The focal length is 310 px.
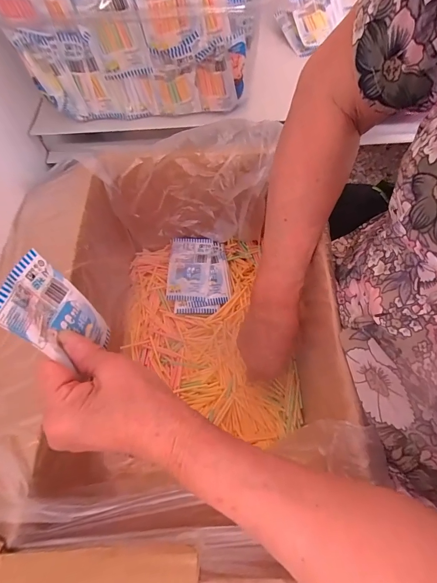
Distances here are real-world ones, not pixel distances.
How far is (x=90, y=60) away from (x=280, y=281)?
350 millimetres

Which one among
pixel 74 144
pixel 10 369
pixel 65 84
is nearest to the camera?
pixel 10 369

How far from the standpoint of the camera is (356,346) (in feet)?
0.85

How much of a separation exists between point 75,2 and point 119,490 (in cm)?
47.1

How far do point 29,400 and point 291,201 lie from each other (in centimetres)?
29.0

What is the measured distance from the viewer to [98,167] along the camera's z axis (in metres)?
0.38

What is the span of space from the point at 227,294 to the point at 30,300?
1.017 feet

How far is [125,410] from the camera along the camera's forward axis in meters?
0.20

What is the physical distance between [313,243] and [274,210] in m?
0.05

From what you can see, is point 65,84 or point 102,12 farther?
point 65,84

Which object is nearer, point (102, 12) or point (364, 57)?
point (364, 57)

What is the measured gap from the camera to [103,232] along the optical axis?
377 millimetres

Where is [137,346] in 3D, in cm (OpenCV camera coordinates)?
(-12.5, 8.4, 47.3)

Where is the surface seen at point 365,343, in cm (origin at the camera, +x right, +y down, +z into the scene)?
(12.2, 4.3, 25.7)

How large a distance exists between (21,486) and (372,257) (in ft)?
1.03

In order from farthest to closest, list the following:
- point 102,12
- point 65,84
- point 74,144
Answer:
point 74,144, point 65,84, point 102,12

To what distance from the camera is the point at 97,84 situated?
0.40m

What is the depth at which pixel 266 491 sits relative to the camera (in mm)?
182

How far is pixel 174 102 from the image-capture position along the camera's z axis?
1.378ft

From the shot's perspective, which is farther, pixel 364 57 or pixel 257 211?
pixel 257 211

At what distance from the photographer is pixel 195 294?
48.0 cm

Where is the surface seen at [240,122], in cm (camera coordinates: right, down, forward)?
(2.6, -20.7, 37.9)

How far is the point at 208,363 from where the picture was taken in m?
0.46
